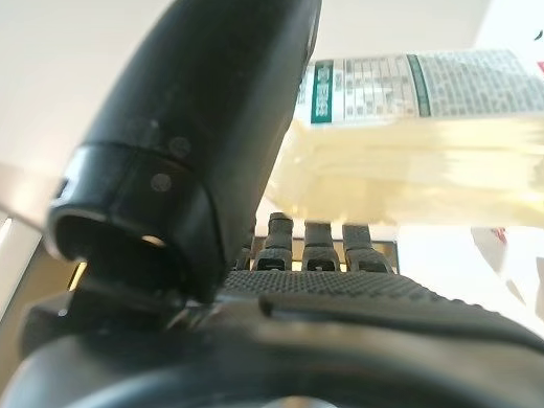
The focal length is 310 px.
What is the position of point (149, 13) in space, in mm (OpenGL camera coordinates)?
(-99, 155, -248)

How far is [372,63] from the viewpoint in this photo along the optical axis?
131 millimetres

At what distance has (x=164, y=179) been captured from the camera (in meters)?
0.05

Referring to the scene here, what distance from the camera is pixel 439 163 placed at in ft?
0.39

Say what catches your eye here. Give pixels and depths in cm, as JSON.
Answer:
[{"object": "bottle", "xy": [459, 161], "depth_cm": 11.6}]

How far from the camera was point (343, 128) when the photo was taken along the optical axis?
116 millimetres

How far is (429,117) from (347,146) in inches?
1.15

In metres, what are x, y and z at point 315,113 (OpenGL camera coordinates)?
(0.017, 0.035, -0.120)

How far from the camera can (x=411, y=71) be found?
124mm

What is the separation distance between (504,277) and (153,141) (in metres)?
0.21

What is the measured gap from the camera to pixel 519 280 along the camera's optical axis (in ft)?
0.56

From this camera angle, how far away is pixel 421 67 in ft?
0.41

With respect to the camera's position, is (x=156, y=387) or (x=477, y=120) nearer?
(x=156, y=387)

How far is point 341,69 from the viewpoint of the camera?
5.14 inches

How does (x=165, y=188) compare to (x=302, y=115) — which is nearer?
(x=165, y=188)

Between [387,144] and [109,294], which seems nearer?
[109,294]

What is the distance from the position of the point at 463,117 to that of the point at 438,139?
1.0 cm

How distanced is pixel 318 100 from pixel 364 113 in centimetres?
1.9
